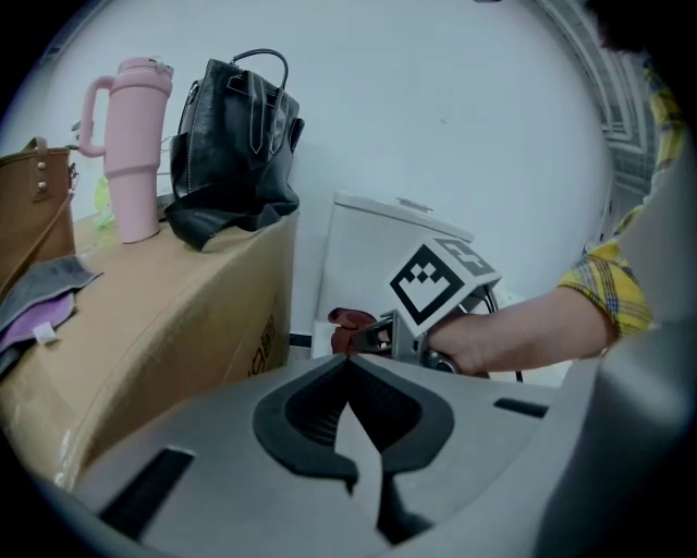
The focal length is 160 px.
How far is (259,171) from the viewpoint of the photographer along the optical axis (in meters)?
0.230

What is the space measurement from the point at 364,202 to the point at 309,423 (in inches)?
12.43

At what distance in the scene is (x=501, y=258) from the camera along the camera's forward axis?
655mm

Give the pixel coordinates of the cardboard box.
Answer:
(163, 316)

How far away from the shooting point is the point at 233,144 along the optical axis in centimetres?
18.5

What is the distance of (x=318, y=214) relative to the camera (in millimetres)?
492

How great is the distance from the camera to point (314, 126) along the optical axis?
364mm

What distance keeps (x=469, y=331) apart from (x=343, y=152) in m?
0.518

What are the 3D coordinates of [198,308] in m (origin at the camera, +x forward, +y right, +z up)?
(0.093, -0.107, -0.022)

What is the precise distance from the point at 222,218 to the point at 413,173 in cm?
53.5

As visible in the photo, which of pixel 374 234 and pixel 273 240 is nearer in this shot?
pixel 273 240

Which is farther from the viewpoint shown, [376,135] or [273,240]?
[376,135]

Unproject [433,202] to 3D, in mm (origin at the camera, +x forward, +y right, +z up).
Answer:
(504, 296, 263)

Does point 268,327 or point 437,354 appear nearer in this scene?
point 437,354

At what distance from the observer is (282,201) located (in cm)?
32.3

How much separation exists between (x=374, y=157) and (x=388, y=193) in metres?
0.118

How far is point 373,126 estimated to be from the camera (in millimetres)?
378

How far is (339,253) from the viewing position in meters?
0.342
